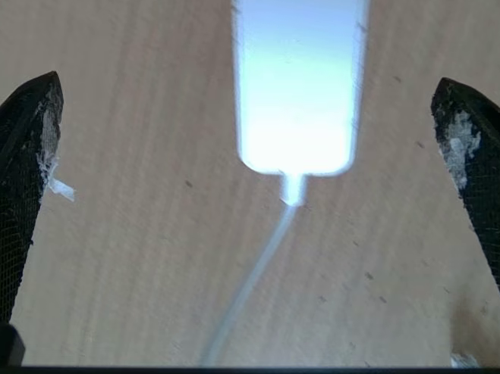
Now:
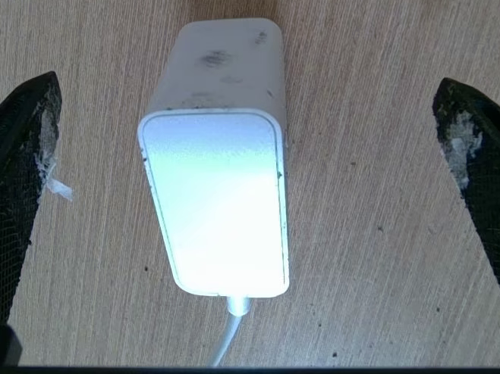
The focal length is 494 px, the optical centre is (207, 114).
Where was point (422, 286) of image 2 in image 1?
[459, 203]
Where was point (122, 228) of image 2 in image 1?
[168, 140]
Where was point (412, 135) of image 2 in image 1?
[455, 51]
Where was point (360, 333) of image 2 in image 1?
[397, 251]
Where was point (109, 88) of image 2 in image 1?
[168, 1]
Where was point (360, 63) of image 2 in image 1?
out of view
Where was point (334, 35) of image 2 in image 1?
out of view
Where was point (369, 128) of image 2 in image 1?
[415, 44]
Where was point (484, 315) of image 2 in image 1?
out of view
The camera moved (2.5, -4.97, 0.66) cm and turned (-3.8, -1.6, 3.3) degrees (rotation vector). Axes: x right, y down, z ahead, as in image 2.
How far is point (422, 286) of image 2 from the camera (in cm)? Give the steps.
Match in image 1: (459, 203)
Lens distortion: small
Corrected for the turn = (459, 203) rotated by (3.8, 1.6, -3.3) degrees = (478, 156)
Parallax in y = 156 − 286 = -130 px
Pixels from centre = 156 − 114 = 42 px
Depth = (focal length × move down − pixels from centre × move ahead) ÷ parallax = (494 × (-4.97) − 42 × 0.66) ÷ (-130) = (-2455.18 − 27.72) ÷ (-130) = -2482.9 ÷ (-130) = 19.1 cm
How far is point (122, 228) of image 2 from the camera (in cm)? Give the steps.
Match in image 1: (168, 140)
Lens distortion: small
Corrected for the turn = (168, 140) rotated by (3.8, 1.6, -3.3) degrees = (183, 109)
Parallax in y = 109 − 228 = -119 px
Pixels from centre = 109 − 114 = -5 px
Depth = (focal length × move down − pixels from centre × move ahead) ÷ parallax = (494 × (-4.97) − (-5) × 0.66) ÷ (-119) = (-2455.18 − (-3.3)) ÷ (-119) = -2451.88 ÷ (-119) = 20.6 cm
